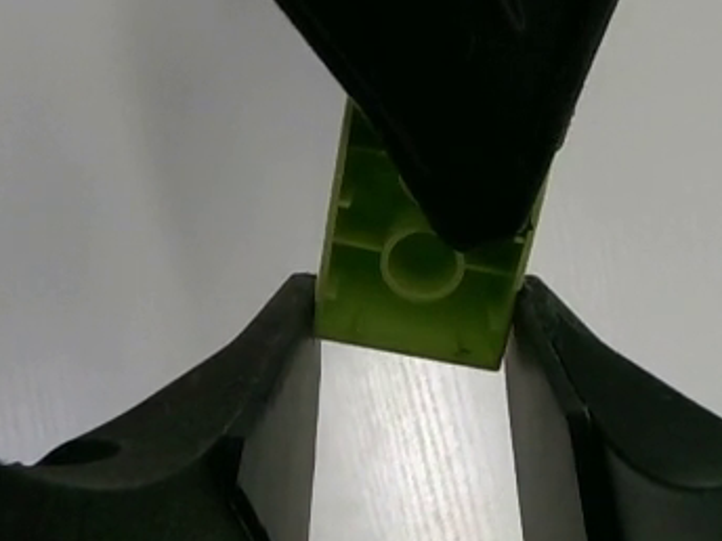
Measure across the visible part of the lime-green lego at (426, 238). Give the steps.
True span ≈ 3.1 cm
Endpoints: (330, 220), (526, 258)
Apparent span = √((526 - 330)² + (258 - 220)²) = 200 px
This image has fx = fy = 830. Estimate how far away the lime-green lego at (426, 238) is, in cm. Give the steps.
Distance = focal length × true span / apparent span = 830 × 3.1 / 200 = 12.9 cm
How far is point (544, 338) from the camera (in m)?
0.110
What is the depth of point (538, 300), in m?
0.128
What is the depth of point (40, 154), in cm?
35.0
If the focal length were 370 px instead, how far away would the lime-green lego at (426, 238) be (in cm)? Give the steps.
Distance = focal length × true span / apparent span = 370 × 3.1 / 200 = 5.7 cm
